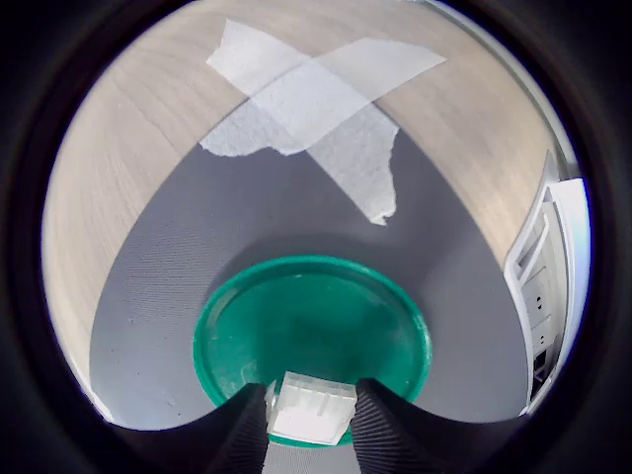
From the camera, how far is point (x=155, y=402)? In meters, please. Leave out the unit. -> 0.091
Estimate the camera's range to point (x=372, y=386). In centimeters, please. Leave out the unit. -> 6.9
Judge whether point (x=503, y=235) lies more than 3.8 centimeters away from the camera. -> yep
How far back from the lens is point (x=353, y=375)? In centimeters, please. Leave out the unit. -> 9.1
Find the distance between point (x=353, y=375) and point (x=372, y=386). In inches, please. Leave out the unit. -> 0.9
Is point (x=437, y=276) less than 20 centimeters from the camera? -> yep
